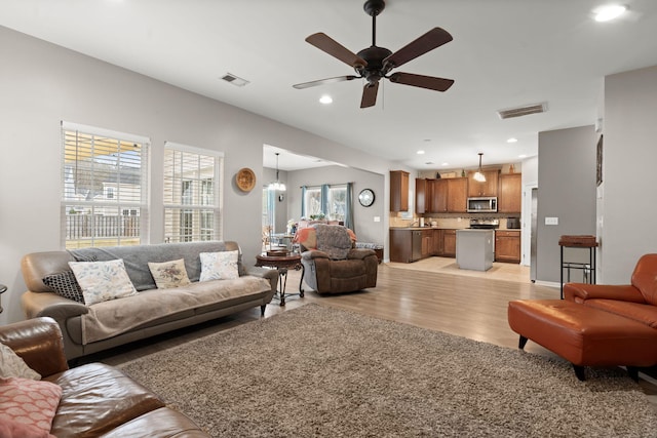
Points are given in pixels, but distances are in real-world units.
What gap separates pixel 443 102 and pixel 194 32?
317cm

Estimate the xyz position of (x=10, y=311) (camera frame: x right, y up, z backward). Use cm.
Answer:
(-277, -80, -277)

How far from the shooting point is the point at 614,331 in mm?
2182

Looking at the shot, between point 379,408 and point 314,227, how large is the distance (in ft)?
12.0

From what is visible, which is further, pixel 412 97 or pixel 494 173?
pixel 494 173

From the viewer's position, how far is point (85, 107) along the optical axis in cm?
319

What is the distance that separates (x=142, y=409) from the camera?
4.24ft

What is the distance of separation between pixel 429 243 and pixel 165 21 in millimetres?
8589

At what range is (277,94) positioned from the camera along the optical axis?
4156 mm

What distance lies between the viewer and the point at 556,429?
176 centimetres

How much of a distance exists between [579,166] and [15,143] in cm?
740

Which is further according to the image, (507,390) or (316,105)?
(316,105)

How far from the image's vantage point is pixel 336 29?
2.73 metres

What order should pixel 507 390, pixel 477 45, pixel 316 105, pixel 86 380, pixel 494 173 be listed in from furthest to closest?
pixel 494 173
pixel 316 105
pixel 477 45
pixel 507 390
pixel 86 380

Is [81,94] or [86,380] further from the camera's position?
[81,94]

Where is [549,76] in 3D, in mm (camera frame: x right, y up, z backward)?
(2470, 1593, -3545)

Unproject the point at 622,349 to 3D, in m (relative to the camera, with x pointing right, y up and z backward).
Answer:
(2.01, -0.89, -2.17)

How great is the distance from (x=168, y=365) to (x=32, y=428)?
5.17 feet

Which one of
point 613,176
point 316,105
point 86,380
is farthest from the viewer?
point 316,105

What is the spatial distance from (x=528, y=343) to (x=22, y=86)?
17.1ft

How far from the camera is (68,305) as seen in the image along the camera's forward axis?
91.1 inches

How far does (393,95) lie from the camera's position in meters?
4.16

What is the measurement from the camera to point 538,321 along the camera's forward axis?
101 inches
